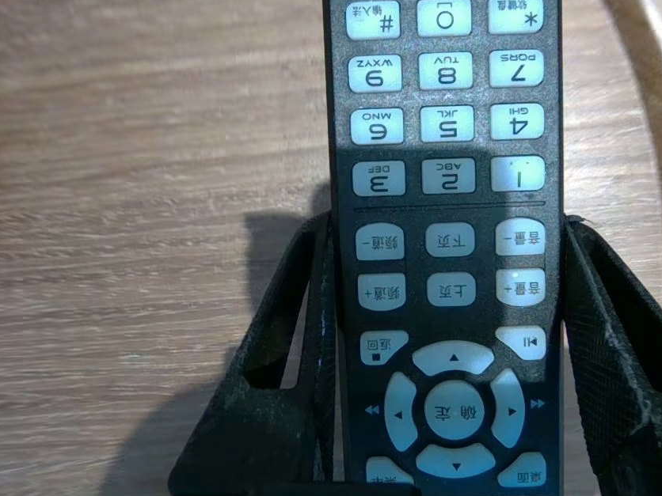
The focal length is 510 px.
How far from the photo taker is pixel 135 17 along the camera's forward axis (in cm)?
16.1

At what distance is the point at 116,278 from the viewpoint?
166mm

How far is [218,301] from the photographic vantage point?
0.162 metres

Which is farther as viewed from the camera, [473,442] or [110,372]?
[110,372]

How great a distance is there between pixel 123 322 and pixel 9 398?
0.147 feet

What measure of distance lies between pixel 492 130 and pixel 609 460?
0.060m

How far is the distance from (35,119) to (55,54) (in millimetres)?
21

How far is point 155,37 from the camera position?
16.0 centimetres

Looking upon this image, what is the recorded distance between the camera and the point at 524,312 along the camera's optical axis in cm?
9.6

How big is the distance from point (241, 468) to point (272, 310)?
0.030 metres

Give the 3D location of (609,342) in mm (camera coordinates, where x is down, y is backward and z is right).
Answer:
(15, -77, 44)

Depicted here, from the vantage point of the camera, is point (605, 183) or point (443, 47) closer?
point (443, 47)

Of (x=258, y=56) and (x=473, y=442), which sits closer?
(x=473, y=442)

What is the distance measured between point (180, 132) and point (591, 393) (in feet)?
0.437

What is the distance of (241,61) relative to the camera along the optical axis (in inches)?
6.18

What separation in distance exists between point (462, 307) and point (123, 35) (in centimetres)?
13.4

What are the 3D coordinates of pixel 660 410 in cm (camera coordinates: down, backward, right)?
(2.2, -6.6, 4.5)

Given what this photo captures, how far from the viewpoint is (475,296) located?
0.318 ft

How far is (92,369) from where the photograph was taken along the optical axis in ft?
0.553

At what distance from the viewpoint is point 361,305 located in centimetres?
10.0

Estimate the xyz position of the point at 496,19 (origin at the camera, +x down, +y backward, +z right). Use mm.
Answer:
(-43, -92, 31)
